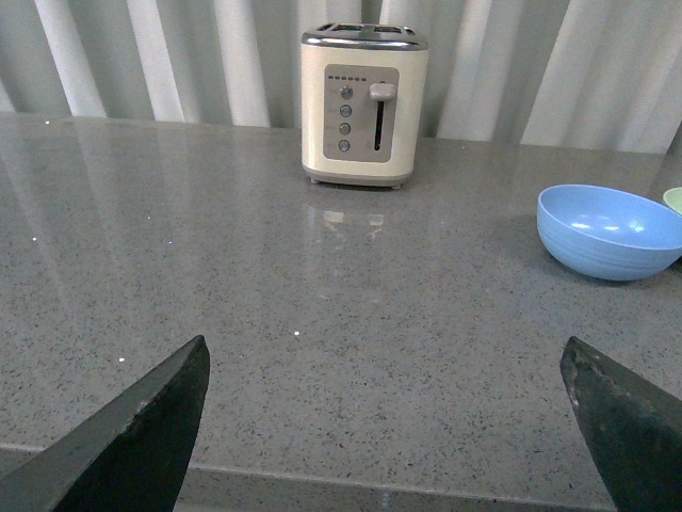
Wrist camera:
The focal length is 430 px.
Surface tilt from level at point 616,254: 75 deg
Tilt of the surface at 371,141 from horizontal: 86 deg
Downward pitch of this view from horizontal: 31 deg
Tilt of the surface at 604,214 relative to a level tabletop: 64 deg
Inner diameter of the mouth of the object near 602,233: 13.0 cm
